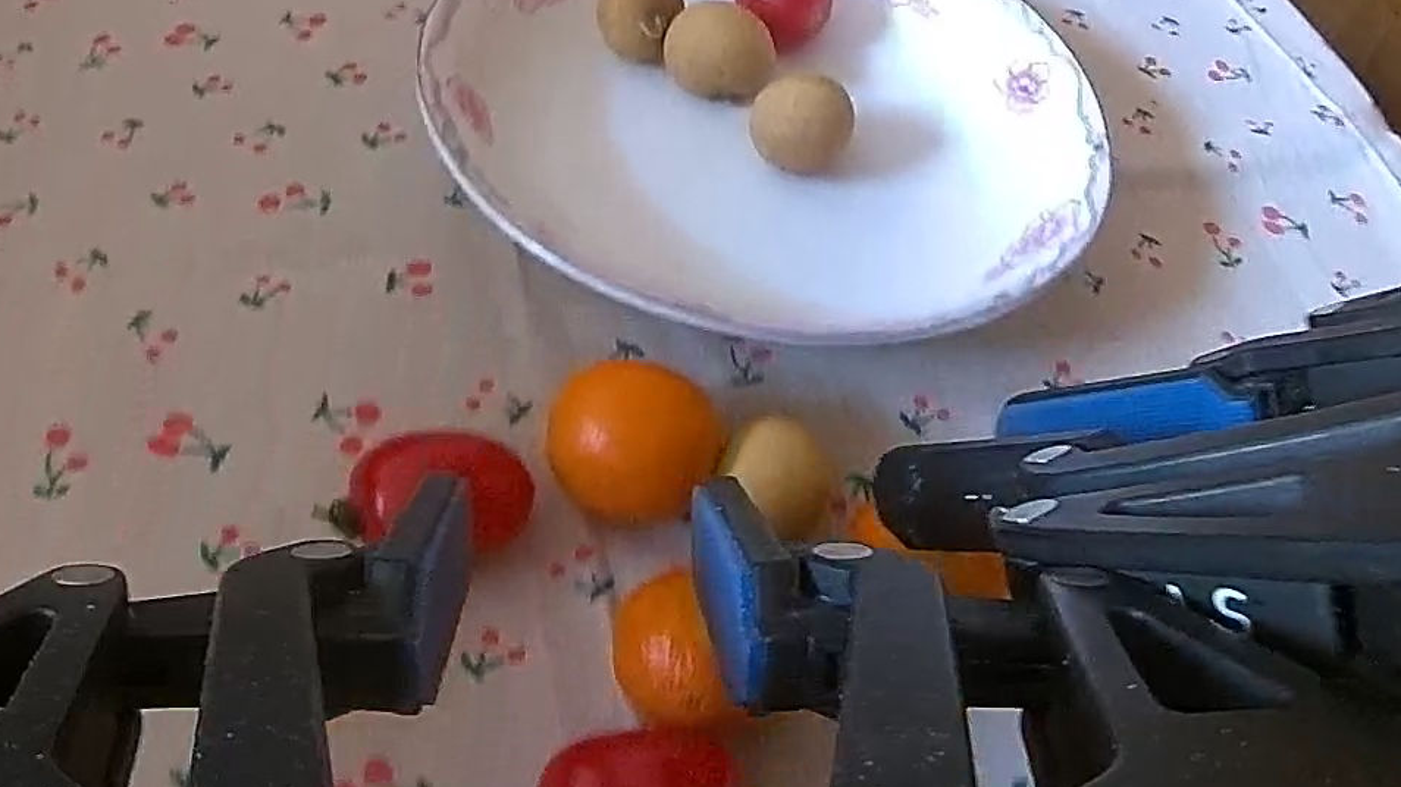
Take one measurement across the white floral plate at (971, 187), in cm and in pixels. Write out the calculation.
Actual size: about 17.8 cm
Opposite edges: (421, 31), (1107, 202)
Apparent size = sqrt((1107 - 421)^2 + (202 - 31)^2) = 707 px
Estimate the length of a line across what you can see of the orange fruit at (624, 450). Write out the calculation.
Actual size: about 3.2 cm
Opposite edges: (588, 511), (672, 371)
Apparent size = sqrt((672 - 588)^2 + (511 - 371)^2) = 163 px
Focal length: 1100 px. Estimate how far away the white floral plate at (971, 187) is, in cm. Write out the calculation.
Depth = focal length * actual size / apparent size = 1100 * 17.8 / 707 = 27.7 cm
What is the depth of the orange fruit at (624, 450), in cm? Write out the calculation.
Depth = focal length * actual size / apparent size = 1100 * 3.2 / 163 = 21.6 cm
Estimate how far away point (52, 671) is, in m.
0.075
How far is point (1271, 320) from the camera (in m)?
0.270
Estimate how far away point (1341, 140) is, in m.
0.317
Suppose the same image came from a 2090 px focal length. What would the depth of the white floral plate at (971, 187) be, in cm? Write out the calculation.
Depth = focal length * actual size / apparent size = 2090 * 17.8 / 707 = 52.6 cm
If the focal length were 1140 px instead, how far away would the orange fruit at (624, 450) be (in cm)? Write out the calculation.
Depth = focal length * actual size / apparent size = 1140 * 3.2 / 163 = 22.4 cm
